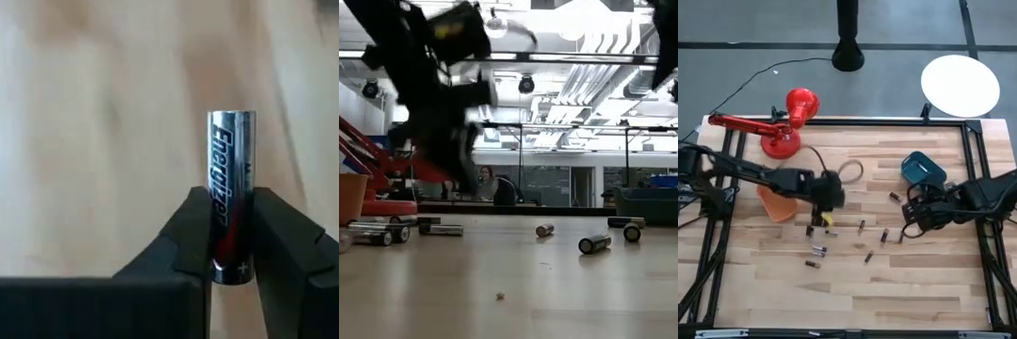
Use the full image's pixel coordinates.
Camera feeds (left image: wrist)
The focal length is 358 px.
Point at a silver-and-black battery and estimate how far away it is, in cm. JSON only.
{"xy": [231, 195], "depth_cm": 9.0}
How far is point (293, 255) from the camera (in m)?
0.067
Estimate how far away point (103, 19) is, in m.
0.192
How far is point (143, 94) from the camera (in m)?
0.180
